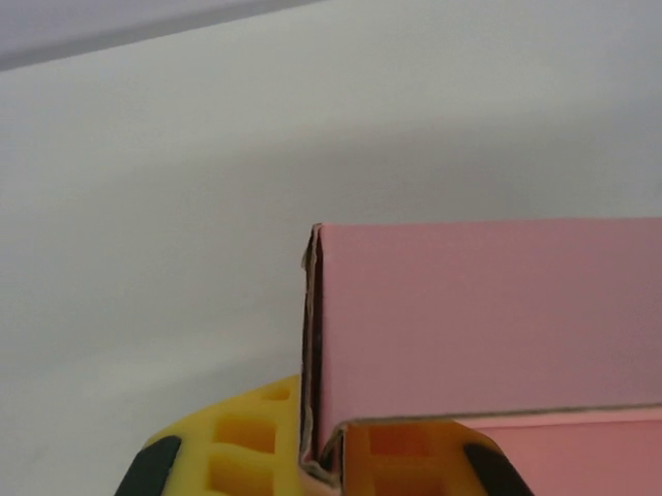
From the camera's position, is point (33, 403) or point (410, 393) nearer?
point (410, 393)

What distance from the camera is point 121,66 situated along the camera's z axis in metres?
0.35

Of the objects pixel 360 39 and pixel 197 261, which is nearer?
pixel 197 261

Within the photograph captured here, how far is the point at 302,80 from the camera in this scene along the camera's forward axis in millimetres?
340

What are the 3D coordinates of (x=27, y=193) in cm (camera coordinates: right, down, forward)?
(-22.9, -4.1, 30.6)

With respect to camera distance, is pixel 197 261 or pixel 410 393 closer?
pixel 410 393

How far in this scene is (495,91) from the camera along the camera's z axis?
0.33m

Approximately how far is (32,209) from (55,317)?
0.09 metres

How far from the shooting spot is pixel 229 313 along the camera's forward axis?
26.8cm

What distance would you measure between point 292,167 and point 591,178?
225 mm

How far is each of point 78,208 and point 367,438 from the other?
1.014ft

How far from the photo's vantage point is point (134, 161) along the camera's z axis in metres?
0.31

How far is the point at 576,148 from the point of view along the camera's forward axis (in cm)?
31.1

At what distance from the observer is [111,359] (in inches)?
10.20

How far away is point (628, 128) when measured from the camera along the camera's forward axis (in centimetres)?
31.7

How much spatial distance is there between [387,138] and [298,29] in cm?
14.1

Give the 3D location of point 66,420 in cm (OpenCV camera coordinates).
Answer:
(-16.0, 10.6, 24.6)

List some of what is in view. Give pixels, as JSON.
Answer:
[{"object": "box", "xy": [486, 320]}]
